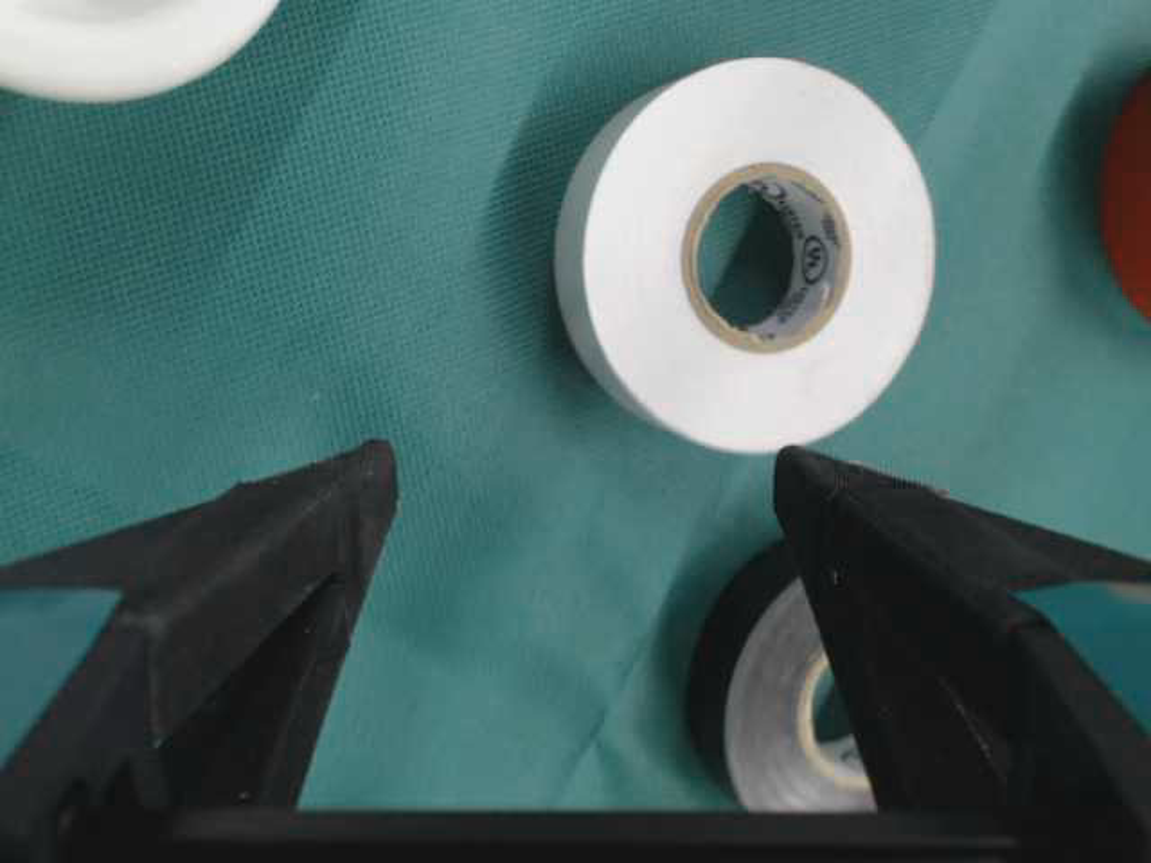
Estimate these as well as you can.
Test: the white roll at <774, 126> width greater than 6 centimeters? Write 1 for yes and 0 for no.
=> 1
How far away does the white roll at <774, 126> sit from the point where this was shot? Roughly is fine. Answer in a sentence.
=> The camera is separated from the white roll at <774, 126> by 22 centimeters.
